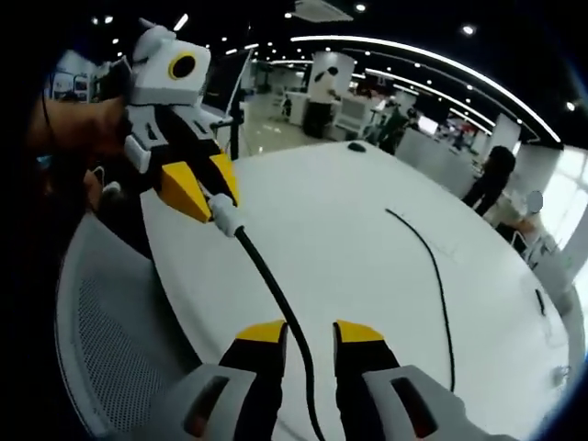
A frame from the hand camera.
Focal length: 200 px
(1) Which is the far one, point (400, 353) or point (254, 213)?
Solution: point (254, 213)
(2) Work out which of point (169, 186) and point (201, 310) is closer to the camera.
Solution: point (169, 186)
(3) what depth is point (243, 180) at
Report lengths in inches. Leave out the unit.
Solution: 20.3
